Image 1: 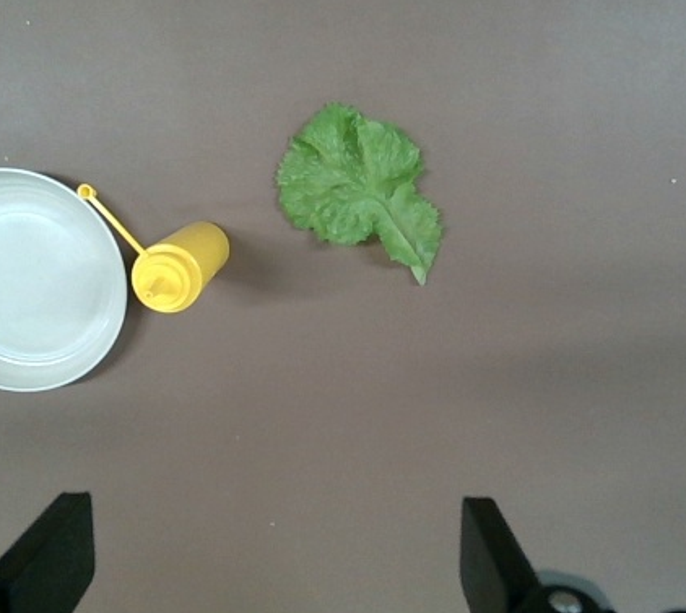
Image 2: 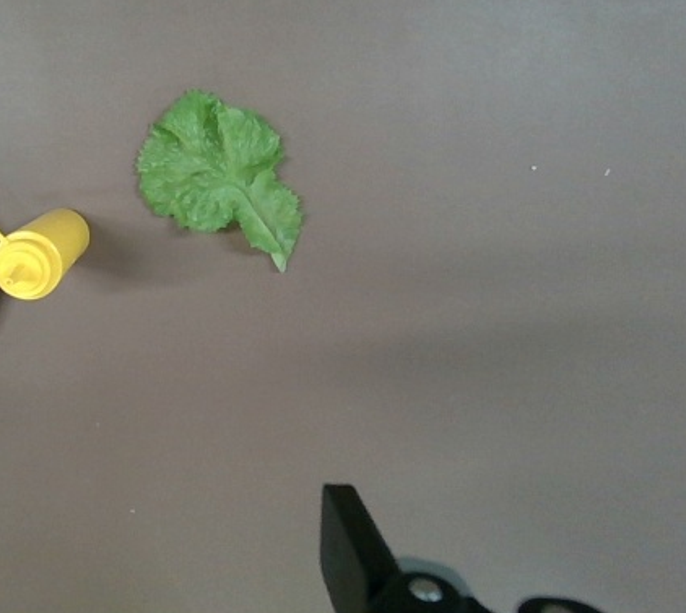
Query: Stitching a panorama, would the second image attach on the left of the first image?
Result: No.
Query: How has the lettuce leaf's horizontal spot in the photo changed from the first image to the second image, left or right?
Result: Left.
